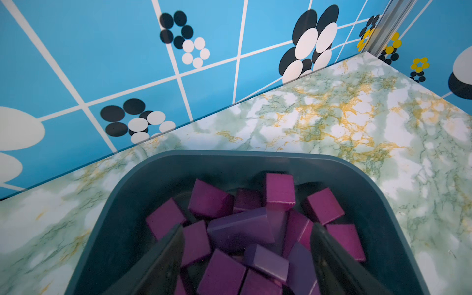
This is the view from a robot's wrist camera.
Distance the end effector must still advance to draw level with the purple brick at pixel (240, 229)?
Approx. 4.0cm
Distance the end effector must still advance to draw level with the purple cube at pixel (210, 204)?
Approx. 6.1cm
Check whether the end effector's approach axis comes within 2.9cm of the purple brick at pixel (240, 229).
No
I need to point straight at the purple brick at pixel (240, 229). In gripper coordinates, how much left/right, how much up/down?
Left 0.4cm / down 5.5cm
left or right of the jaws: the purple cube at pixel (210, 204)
Left
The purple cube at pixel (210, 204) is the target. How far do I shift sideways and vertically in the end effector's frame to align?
Left 3.5cm / down 4.6cm
